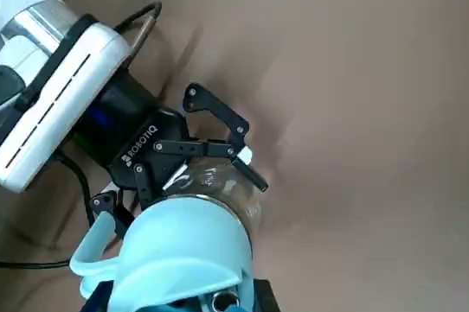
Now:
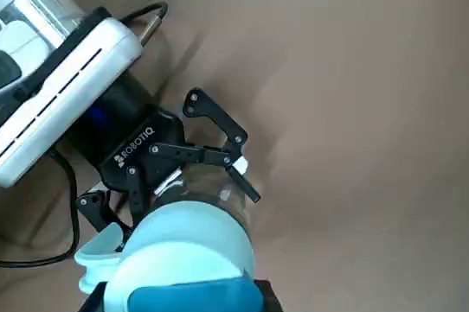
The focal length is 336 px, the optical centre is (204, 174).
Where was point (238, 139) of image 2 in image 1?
[240, 130]
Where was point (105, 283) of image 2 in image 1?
moved
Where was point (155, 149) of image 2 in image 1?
[159, 147]
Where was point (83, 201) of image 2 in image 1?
[96, 202]
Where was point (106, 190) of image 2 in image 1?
[117, 189]
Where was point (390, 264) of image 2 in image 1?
[411, 247]
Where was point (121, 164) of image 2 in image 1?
[129, 163]
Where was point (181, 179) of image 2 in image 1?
[187, 173]
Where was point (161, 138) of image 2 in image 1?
[164, 135]
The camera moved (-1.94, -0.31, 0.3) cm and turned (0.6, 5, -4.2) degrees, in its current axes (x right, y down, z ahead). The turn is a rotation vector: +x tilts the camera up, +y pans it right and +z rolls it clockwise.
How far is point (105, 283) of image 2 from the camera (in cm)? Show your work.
In image 1: it moved, so can't triangulate
Estimated depth ≈ 14.3 cm
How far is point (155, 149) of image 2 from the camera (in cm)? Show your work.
In image 1: (159, 147)
Lens distortion: small
Without the rotation = (159, 147) rotated by (-0.6, -5, 4.2) degrees = (131, 146)
Parallax in x = 131 - 155 = -24 px
Pixels from centre = 131 - 204 = -73 px
Depth = (focal length × move right - pixels from centre × move ahead) / parallax = (336 × (-1.94) - (-73) × 0.3) / (-24) = (-651.84 - (-21.9)) / (-24) = -629.94 / (-24) = 26.2 cm
